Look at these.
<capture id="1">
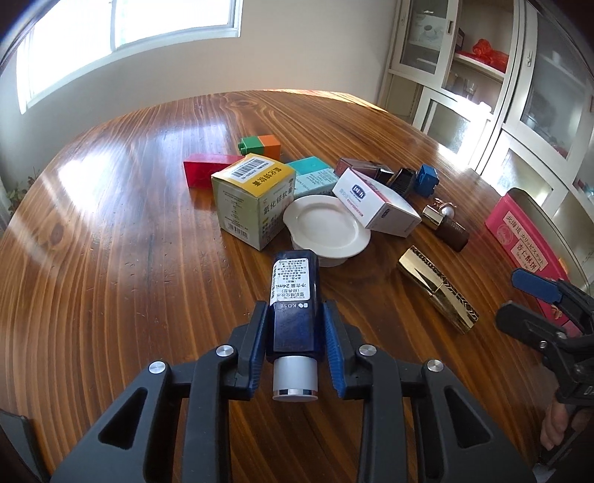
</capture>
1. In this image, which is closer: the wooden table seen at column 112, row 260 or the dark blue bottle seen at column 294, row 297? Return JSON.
{"value": "dark blue bottle"}
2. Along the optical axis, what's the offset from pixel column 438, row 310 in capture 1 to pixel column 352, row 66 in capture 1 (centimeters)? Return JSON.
{"value_cm": 90.0}
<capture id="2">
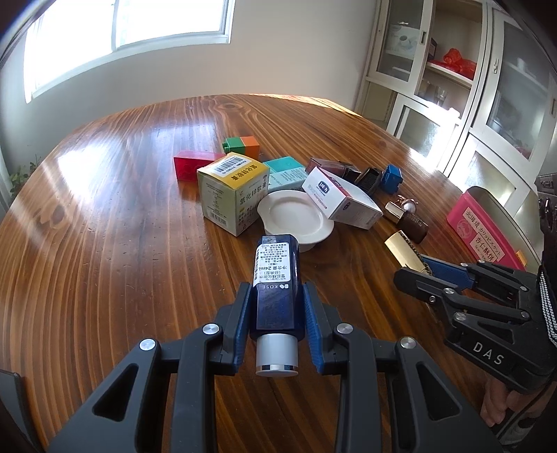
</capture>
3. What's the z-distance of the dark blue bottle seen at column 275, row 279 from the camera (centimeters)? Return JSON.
{"value_cm": 11.5}
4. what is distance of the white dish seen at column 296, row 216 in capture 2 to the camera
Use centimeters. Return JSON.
{"value_cm": 18.3}
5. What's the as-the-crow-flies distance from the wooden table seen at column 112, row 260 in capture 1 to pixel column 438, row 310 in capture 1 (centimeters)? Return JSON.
{"value_cm": 26.5}
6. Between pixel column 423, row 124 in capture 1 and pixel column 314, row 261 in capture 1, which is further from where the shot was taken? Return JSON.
{"value": "pixel column 423, row 124 in capture 1"}
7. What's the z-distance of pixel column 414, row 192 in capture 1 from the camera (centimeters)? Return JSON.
{"value_cm": 25.6}
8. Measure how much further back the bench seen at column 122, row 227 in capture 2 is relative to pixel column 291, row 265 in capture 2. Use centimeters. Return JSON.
{"value_cm": 5.1}
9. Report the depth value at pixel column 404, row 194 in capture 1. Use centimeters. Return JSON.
{"value_cm": 22.2}
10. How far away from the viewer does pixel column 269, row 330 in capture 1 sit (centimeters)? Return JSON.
{"value_cm": 10.5}
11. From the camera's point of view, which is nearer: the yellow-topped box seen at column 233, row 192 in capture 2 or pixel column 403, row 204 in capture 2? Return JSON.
{"value": "yellow-topped box seen at column 233, row 192 in capture 2"}
